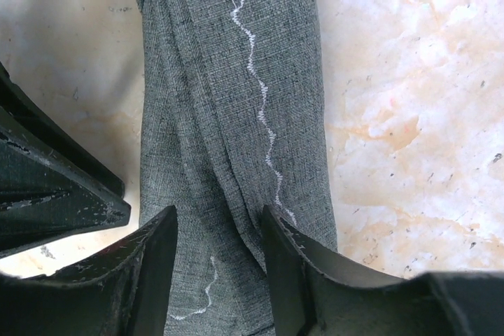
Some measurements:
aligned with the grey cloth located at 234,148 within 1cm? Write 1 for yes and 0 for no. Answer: 0
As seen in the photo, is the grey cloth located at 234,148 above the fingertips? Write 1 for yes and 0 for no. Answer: 1
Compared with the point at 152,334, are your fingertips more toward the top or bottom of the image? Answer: top
